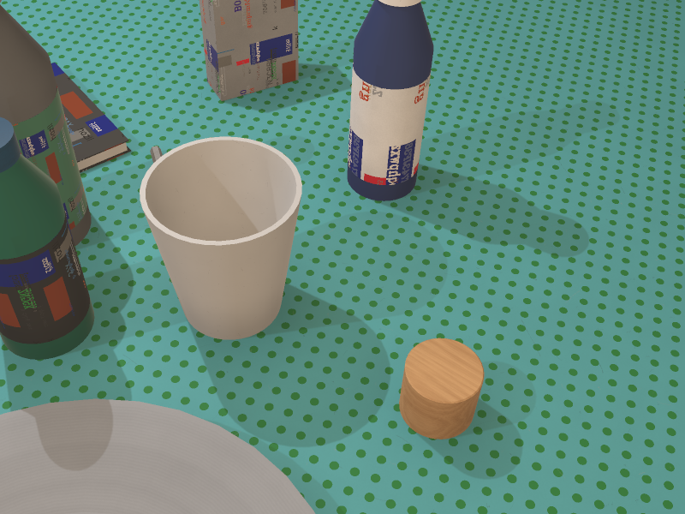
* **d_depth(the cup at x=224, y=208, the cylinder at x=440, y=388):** 7 centimeters
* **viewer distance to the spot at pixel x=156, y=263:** 53 centimeters
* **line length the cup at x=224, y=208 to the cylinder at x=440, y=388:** 17 centimeters
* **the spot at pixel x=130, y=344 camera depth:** 48 centimeters
